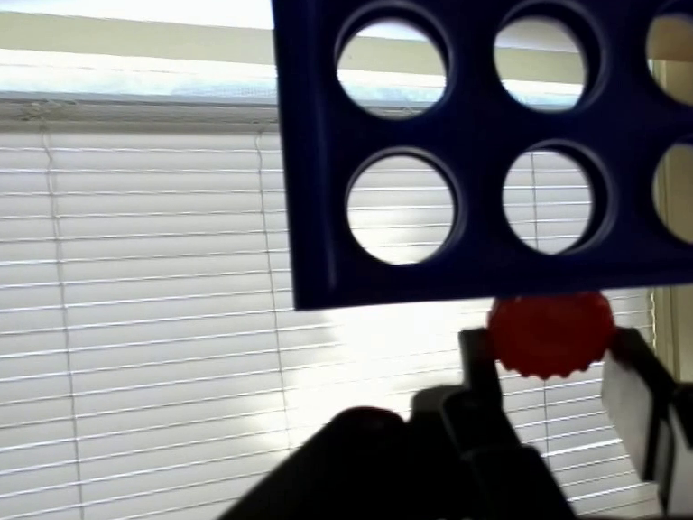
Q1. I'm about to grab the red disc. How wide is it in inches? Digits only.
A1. 0.8

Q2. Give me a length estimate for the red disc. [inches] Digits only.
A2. 1.2

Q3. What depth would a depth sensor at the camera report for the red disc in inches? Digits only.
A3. 6.2

